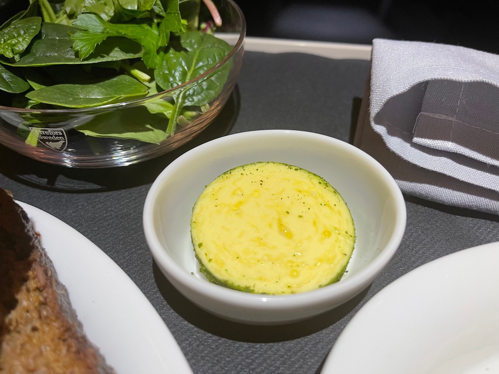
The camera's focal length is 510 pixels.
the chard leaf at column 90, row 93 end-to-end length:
0.042m
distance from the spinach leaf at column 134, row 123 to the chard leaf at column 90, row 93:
0.018m
